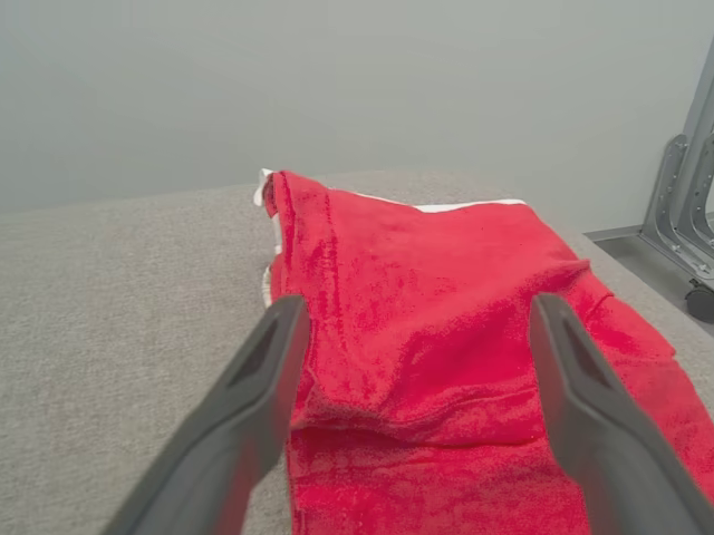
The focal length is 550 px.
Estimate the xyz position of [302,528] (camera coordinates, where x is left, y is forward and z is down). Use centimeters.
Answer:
(1.5, 15.8, 7.4)

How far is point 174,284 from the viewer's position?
0.270 m

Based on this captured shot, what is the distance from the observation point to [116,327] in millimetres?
243

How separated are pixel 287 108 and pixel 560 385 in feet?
2.056

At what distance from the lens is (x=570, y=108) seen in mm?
764

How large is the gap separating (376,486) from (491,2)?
2.106ft

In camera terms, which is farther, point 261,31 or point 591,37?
point 591,37

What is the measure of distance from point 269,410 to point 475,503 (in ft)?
0.333

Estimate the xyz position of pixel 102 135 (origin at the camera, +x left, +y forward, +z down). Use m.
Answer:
(0.278, 0.626, -0.145)

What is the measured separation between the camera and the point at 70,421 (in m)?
0.200

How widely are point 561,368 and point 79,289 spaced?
0.800 feet

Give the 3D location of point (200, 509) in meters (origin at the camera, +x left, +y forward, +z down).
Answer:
(0.019, 0.068, 0.029)

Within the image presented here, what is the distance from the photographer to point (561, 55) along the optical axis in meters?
0.712

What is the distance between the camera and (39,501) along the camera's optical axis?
6.87 inches

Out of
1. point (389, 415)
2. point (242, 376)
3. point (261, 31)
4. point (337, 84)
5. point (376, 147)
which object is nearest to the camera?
point (242, 376)

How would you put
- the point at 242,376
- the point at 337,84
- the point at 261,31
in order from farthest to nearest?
the point at 337,84, the point at 261,31, the point at 242,376

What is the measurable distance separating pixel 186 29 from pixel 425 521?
0.572m

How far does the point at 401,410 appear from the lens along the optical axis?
165 mm

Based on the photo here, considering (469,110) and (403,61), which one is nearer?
(403,61)

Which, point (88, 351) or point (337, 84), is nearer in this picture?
point (88, 351)

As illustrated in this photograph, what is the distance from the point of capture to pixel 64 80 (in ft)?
1.922

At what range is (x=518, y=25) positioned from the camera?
26.50 inches

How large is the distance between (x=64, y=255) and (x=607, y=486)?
292mm
